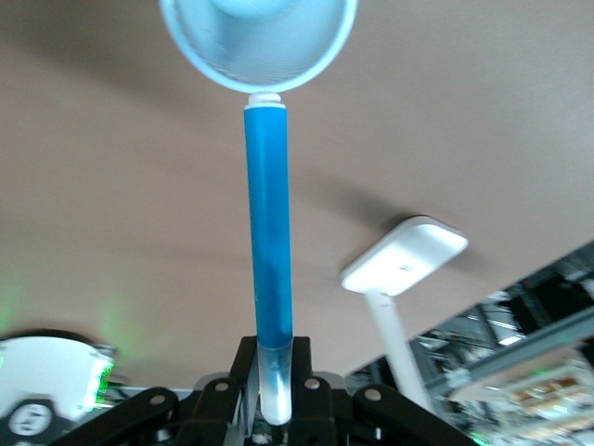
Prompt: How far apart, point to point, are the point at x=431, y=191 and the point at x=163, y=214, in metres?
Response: ~0.309 m

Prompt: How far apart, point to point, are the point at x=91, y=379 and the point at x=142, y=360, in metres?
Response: ~0.102 m

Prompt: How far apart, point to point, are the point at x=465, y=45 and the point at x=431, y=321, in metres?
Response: ~0.579 m

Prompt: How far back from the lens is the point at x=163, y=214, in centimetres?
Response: ~39.0 cm

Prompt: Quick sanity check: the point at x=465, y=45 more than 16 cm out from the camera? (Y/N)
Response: Y

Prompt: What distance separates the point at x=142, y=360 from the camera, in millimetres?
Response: ~667 mm

